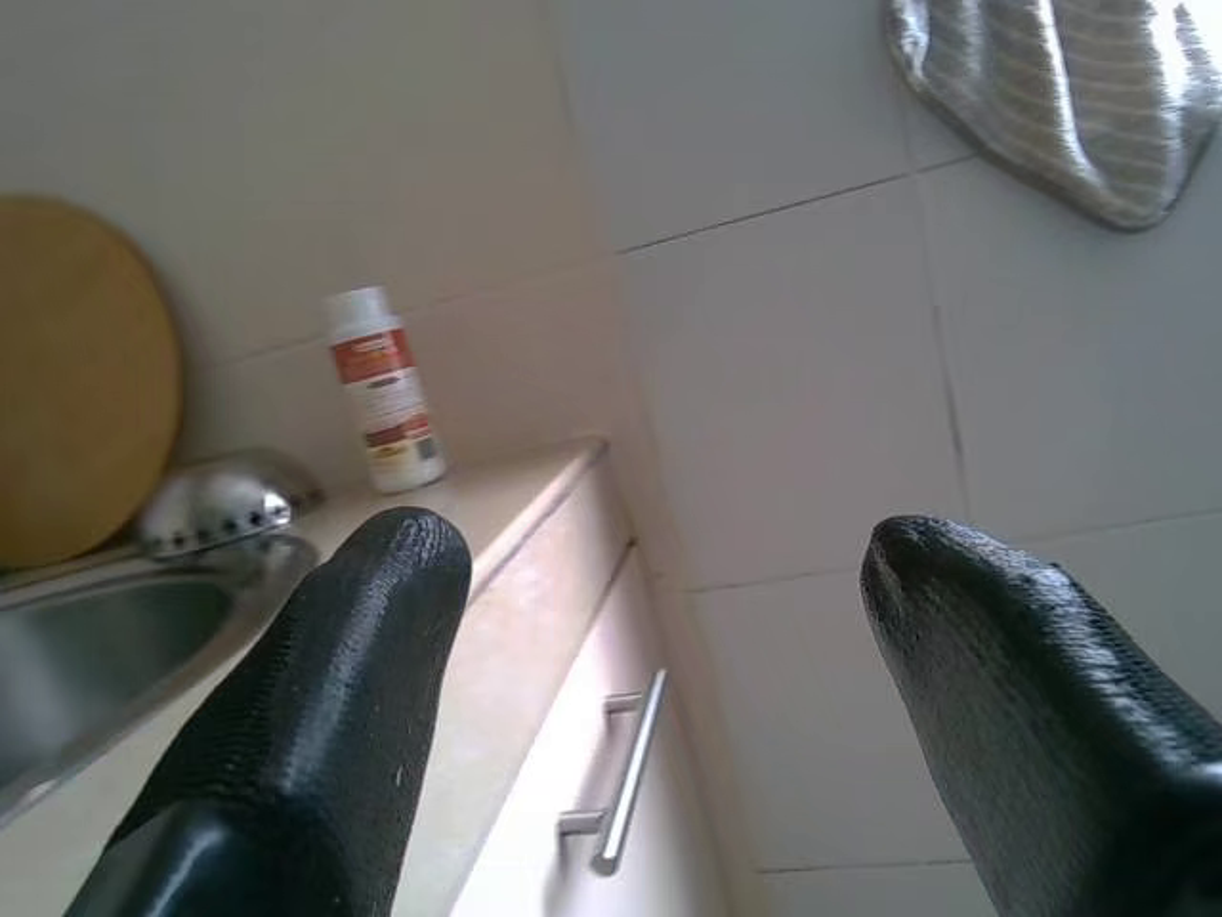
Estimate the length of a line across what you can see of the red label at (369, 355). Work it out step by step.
Physical size ≈ 4.6 cm
Edge pixels: (336, 365), (406, 346)
Size in pixels = √((406 - 336)² + (365 - 346)²) = 73 px
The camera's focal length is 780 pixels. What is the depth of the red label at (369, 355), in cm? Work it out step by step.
Depth = focal length · physical size / size in pixels = 780 · 4.6 / 73 = 49.2 cm
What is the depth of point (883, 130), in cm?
47.1
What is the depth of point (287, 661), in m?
0.065
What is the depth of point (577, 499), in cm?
45.8
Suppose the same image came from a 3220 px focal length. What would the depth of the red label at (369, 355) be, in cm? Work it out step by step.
Depth = focal length · physical size / size in pixels = 3220 · 4.6 / 73 = 202.9 cm
